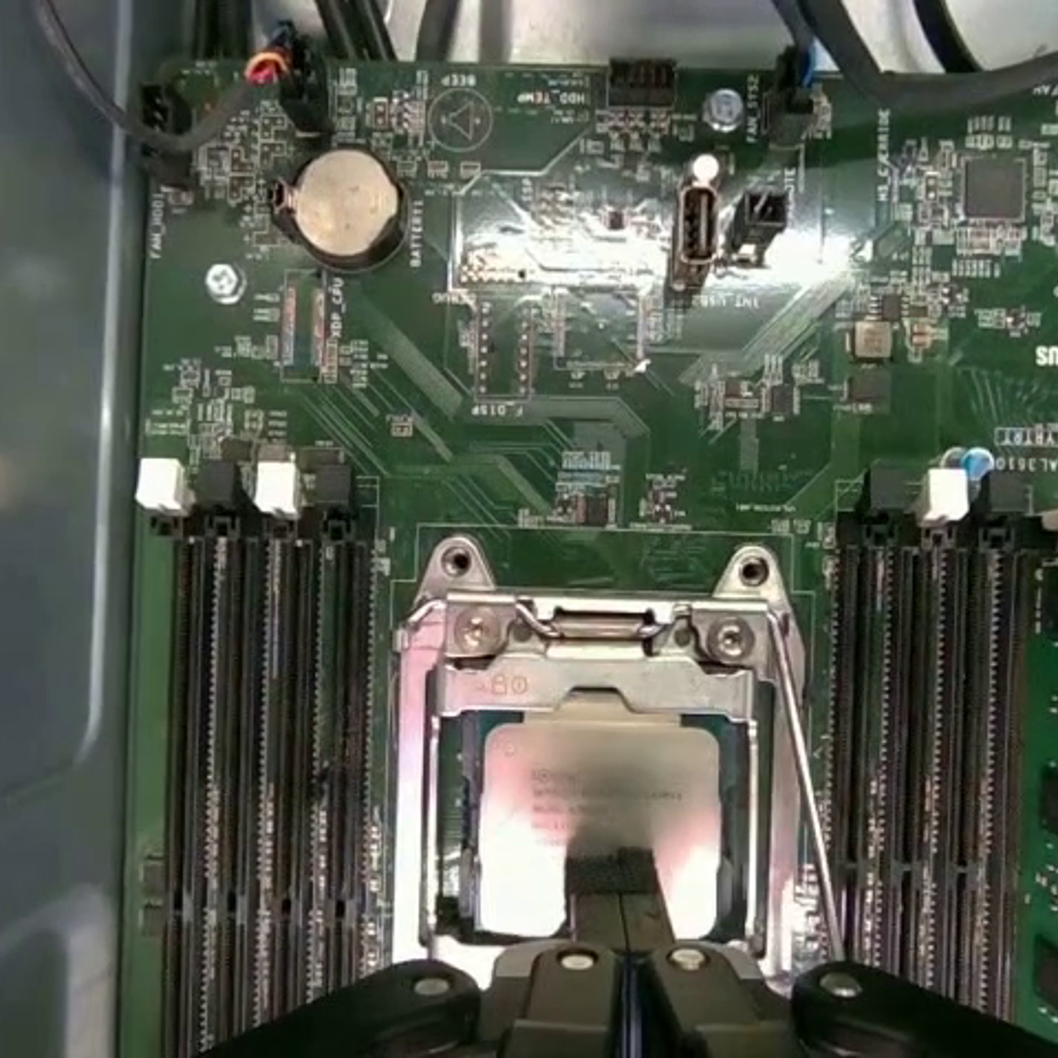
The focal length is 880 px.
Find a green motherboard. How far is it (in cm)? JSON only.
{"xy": [1010, 298], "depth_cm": 16.5}
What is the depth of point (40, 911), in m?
0.147
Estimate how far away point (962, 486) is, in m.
0.147
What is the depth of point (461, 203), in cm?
16.7
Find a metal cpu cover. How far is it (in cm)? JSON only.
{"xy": [607, 715], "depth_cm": 15.8}
